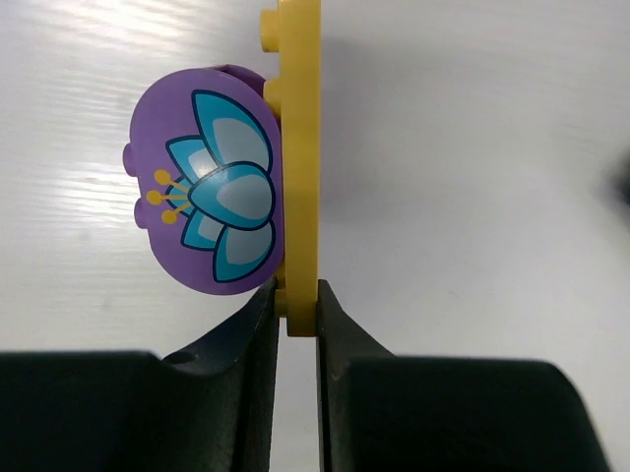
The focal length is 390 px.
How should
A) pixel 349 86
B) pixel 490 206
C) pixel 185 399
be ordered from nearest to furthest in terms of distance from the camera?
1. pixel 185 399
2. pixel 349 86
3. pixel 490 206

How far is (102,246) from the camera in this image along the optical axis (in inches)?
7.45

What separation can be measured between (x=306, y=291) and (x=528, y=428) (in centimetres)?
9.4

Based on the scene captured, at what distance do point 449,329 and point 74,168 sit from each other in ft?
0.769

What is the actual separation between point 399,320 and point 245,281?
0.479 ft

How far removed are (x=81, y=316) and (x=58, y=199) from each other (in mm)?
66

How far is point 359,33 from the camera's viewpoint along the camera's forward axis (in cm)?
16.9

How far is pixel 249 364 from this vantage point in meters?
0.072

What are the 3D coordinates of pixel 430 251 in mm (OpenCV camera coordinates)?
(69, 7, 226)

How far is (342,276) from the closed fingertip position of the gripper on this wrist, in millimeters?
76

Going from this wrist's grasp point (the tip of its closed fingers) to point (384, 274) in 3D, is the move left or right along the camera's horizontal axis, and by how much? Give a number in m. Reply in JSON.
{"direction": "right", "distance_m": 0.047}

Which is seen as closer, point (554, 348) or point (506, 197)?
point (506, 197)

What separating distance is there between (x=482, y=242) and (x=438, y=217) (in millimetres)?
36

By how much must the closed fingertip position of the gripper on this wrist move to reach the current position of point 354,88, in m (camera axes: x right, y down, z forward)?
(0.025, -0.087, 0.029)

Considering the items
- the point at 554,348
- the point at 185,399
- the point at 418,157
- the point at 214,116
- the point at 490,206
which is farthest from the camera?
the point at 554,348

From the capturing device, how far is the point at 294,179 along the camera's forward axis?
0.105 metres

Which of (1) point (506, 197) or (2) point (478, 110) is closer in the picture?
(2) point (478, 110)

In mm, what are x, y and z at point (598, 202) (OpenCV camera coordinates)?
(173, -22, 232)

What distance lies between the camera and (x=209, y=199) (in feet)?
0.368

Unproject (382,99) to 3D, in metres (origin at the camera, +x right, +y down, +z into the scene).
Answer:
(0.033, -0.066, 0.183)

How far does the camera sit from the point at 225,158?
0.355 ft

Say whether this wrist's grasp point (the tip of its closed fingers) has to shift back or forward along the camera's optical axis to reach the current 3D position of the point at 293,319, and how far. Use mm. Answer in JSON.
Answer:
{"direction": "back", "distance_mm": 23}

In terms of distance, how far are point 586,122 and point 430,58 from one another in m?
0.100

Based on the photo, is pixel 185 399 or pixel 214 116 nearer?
pixel 185 399

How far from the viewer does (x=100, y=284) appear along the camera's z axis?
0.649 ft

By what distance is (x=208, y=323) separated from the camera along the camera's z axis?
22.0cm

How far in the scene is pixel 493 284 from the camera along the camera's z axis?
0.806 feet
